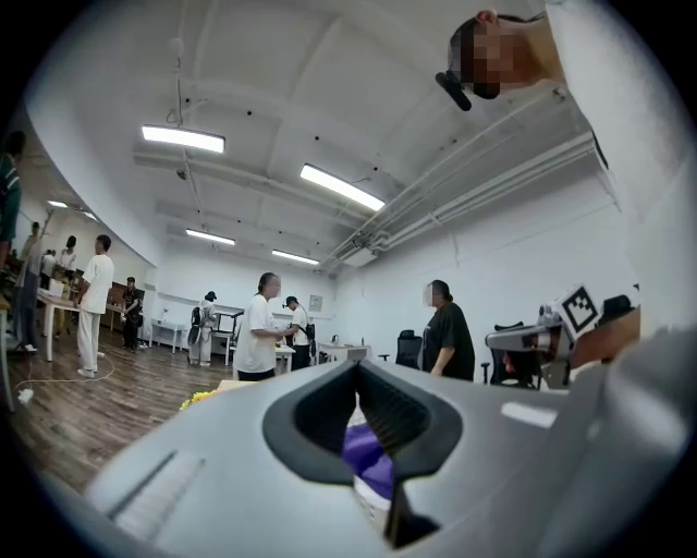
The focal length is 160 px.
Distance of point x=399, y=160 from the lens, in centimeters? 229.7
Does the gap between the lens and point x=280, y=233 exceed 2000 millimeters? Yep.
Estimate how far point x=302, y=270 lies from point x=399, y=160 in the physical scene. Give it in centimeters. 420.0
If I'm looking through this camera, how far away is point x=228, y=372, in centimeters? 263.3
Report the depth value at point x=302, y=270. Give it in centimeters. 530.5
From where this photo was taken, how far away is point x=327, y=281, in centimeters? 568.0
